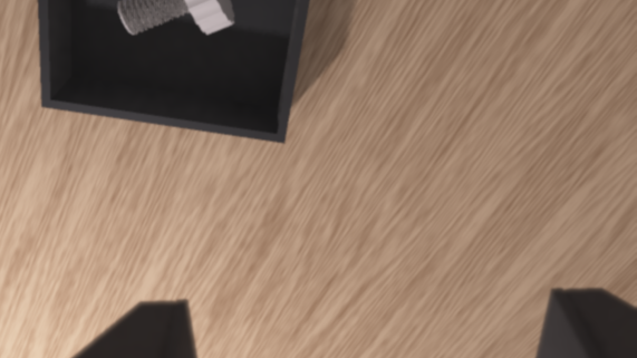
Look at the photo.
What is the distance that the fingertips are from point (x=417, y=276) (centimeters)?
Roughly 37.7 cm.
What is the distance that the fingertips are from the tray @ (x=174, y=51) (centimeters)?
Roughly 31.4 cm.
What is the distance that the fingertips are from point (x=264, y=67) (centimeters)?
Roughly 30.5 cm.
What is the distance that the fingertips are from point (x=577, y=39) (centimeters)?
Roughly 34.4 cm.
